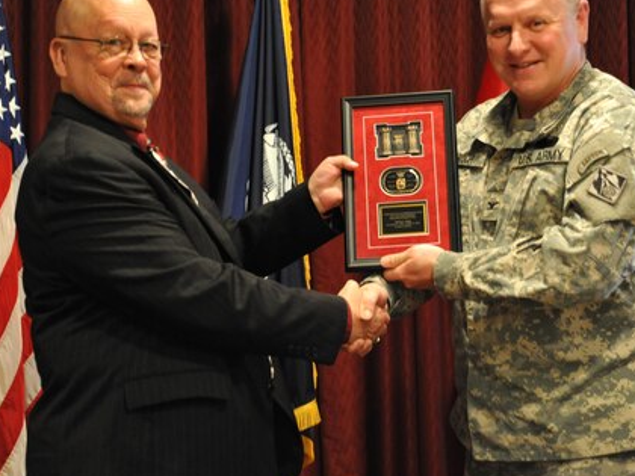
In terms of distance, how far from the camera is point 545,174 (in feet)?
7.77

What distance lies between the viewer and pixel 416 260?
2458 millimetres

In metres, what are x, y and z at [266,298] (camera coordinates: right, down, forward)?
(-0.12, 0.14, 2.26)

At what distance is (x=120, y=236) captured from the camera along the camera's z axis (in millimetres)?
2201

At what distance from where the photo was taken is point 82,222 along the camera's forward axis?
2220 millimetres

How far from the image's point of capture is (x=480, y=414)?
2.44 metres

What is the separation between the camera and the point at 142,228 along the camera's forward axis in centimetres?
222

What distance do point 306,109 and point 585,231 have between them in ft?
6.13

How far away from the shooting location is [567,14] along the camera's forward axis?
2440 millimetres

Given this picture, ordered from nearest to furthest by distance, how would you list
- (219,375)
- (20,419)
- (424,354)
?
(219,375) → (20,419) → (424,354)

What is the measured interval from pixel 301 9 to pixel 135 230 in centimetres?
194

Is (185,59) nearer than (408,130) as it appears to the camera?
No

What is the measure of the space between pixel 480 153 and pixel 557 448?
0.81 meters

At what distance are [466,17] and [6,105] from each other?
1842mm

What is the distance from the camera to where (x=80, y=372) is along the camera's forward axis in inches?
86.1

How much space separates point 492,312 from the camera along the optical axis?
2.43 m

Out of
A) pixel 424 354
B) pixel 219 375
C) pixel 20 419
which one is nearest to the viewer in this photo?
pixel 219 375

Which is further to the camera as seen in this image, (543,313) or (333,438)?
(333,438)

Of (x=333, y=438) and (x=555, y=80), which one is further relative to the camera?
(x=333, y=438)

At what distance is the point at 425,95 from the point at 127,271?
92cm

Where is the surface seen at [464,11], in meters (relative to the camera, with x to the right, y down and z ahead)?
(0.61, -0.94, 3.97)

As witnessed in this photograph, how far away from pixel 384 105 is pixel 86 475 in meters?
1.19

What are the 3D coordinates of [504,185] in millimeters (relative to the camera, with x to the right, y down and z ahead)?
(483, -137, 2495)
